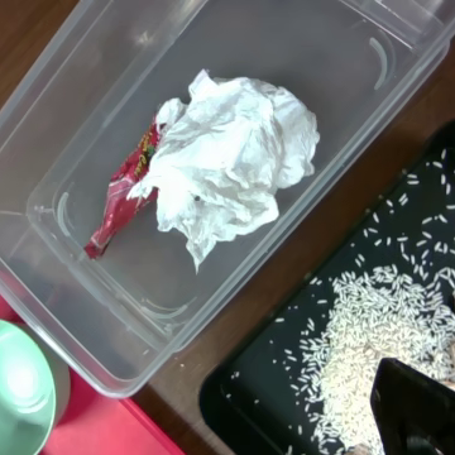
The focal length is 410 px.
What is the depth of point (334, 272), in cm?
30.3
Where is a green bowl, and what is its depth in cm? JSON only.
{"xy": [18, 406], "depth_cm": 34.8}
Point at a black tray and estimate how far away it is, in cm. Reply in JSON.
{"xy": [253, 412], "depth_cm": 31.3}
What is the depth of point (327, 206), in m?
0.310
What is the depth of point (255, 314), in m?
0.319
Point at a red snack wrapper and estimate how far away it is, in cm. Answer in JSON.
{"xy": [121, 209], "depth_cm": 32.9}
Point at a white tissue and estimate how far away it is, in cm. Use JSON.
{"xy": [234, 153], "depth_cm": 29.2}
